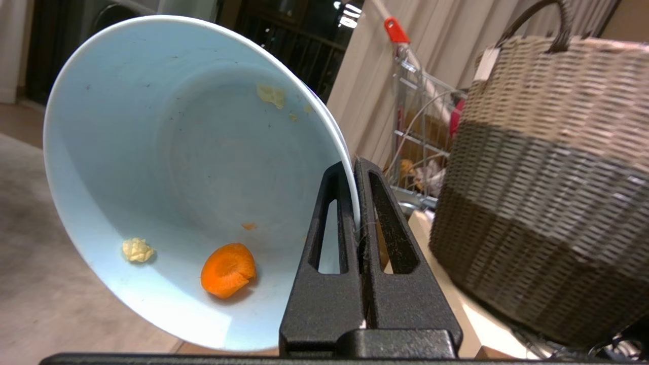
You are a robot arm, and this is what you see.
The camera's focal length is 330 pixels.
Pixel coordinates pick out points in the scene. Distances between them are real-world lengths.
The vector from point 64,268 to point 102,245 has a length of 94.3 centimetres.
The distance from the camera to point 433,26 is 139.1 centimetres.
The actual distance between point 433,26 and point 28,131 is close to 191.9 centimetres.
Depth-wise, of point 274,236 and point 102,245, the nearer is point 102,245.
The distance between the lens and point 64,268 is 84.5 centimetres.
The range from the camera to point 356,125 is 162.7 centimetres.
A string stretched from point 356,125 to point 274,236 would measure 150.1 centimetres.
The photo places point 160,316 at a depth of 13.6 centimetres.
